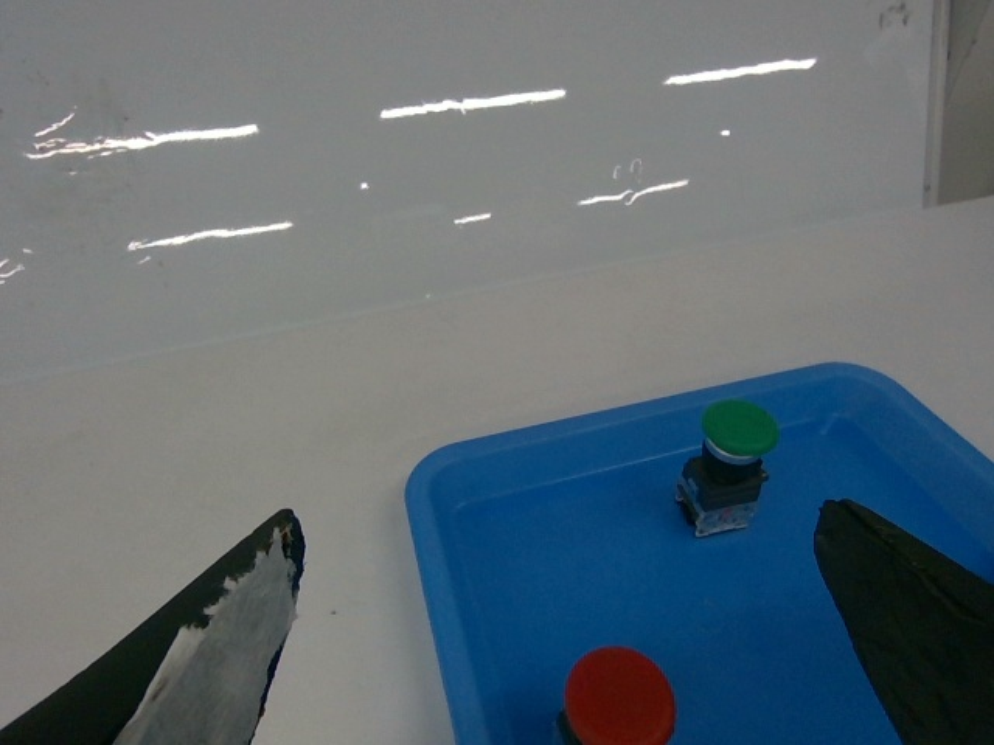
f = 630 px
Next target the red button at (618,694): what gripper-frame move gets the fingertips there?
(A) left by 2.8 centimeters, up by 12.9 centimeters, forward by 5.5 centimeters
(B) left by 2.8 centimeters, down by 12.9 centimeters, forward by 5.5 centimeters
(C) right by 2.8 centimeters, up by 12.9 centimeters, forward by 5.5 centimeters
(D) right by 2.8 centimeters, down by 12.9 centimeters, forward by 5.5 centimeters
(D) right by 2.8 centimeters, down by 12.9 centimeters, forward by 5.5 centimeters
can u tell if the green button at (740,427) is left or right of gripper
(A) right
(B) left
(A) right
Quick one: depth of the green button at (740,427)?
(A) 31.1 centimeters
(B) 44.4 centimeters
(A) 31.1 centimeters
